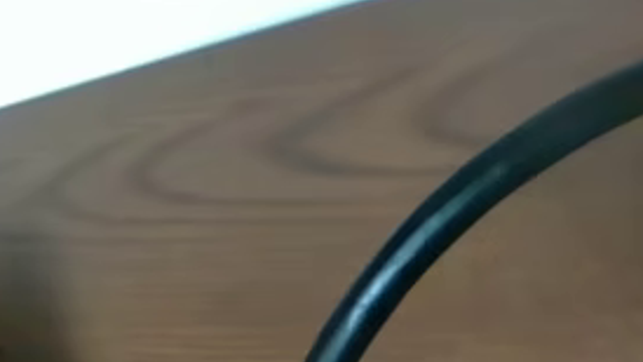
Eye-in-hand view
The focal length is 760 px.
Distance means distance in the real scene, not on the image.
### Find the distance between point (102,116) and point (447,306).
approx 0.324 meters

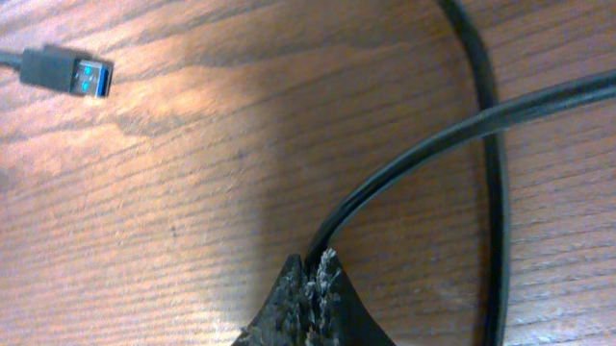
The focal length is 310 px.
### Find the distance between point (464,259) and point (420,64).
approx 0.057 meters

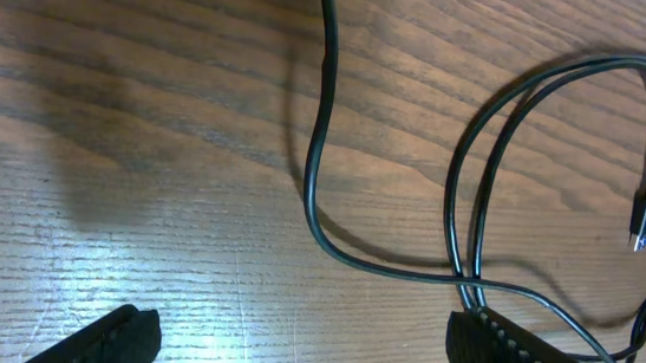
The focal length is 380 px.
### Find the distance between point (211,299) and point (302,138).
approx 0.079 meters

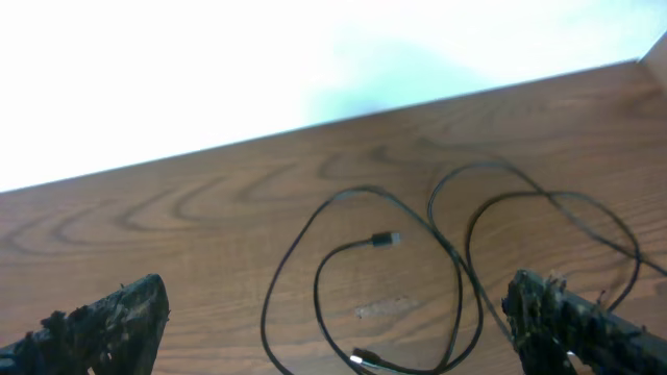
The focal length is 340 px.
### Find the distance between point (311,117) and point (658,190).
approx 0.498 meters

